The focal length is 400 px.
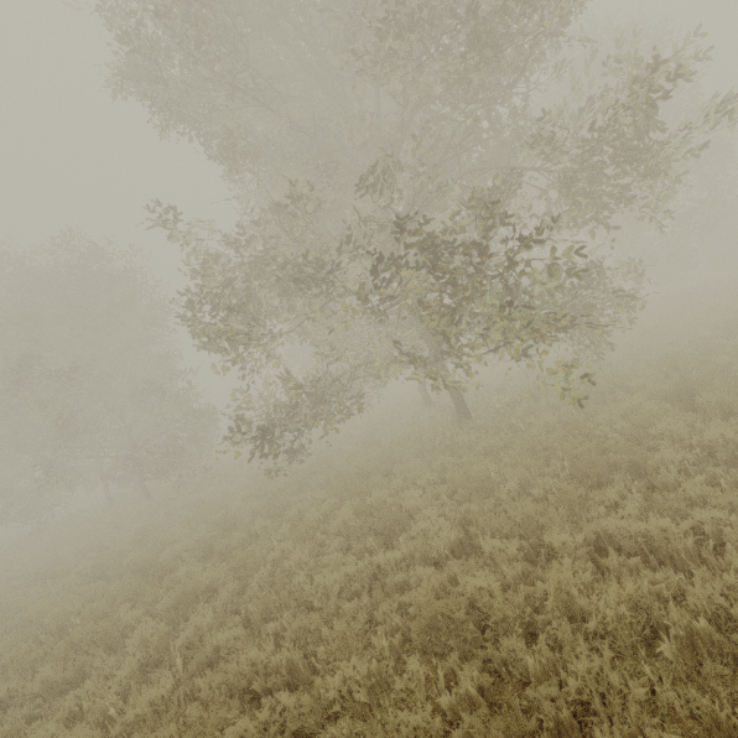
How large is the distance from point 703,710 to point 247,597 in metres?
6.25

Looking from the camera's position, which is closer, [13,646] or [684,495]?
[684,495]

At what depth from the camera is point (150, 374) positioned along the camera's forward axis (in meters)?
25.0

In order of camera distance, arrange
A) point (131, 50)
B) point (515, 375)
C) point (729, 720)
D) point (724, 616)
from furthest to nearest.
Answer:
point (515, 375), point (131, 50), point (724, 616), point (729, 720)

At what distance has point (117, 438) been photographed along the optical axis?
24.7 metres

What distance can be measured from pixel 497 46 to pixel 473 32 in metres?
0.60

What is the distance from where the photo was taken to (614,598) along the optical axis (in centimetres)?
342

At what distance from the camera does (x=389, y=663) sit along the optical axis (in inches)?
171

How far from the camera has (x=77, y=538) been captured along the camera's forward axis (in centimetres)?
1894

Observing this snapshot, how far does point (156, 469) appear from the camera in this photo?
64.7 ft

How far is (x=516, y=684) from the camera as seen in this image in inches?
146

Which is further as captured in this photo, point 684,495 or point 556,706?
point 684,495

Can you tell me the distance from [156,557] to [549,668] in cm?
1053

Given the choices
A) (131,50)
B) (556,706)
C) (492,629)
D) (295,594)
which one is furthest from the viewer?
(131,50)

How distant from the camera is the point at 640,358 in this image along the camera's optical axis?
497 inches

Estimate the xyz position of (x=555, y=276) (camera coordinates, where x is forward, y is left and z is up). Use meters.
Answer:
(6.56, -3.12, 1.53)

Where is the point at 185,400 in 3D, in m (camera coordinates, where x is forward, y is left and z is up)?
(21.84, 9.99, -1.76)

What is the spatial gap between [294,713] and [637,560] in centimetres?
407

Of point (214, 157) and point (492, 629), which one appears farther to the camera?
point (214, 157)

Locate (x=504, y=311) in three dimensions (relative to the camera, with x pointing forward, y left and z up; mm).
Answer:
(5814, -2011, 840)

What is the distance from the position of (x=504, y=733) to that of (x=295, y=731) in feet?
8.17

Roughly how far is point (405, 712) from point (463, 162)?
484 inches

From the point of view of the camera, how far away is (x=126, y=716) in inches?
177
